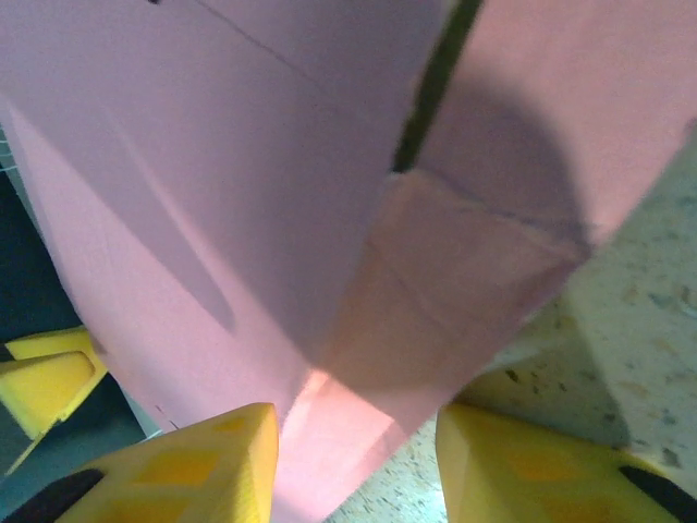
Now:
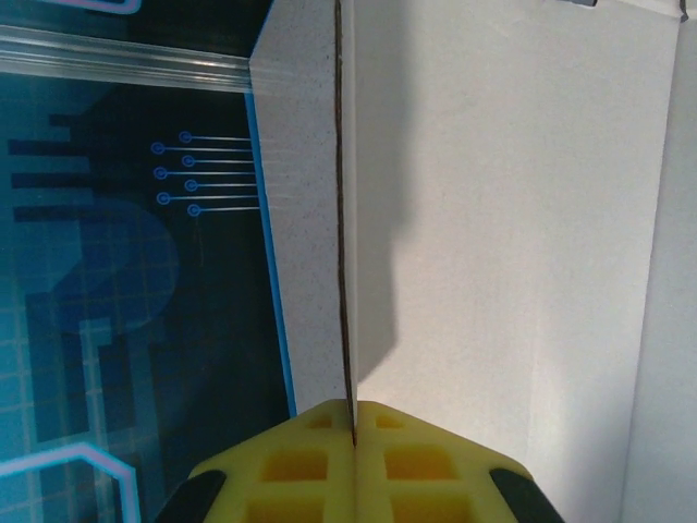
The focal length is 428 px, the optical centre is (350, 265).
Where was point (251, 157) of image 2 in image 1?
out of view
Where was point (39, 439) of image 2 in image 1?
out of view
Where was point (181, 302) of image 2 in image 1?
out of view
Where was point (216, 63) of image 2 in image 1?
out of view
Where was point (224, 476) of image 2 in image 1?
on the gripper
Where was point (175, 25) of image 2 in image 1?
out of view
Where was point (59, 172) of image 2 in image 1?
out of view
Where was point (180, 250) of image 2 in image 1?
out of view
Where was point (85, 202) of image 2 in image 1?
out of view
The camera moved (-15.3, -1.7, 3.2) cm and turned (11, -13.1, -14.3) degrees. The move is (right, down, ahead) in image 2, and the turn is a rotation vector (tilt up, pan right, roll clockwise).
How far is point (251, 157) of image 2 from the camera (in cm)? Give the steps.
In image 1: out of view, so can't triangulate
Depth by eye ≈ 65.8 cm
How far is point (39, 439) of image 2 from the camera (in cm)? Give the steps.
In image 1: out of view, so can't triangulate
Depth by eye ≈ 49.0 cm
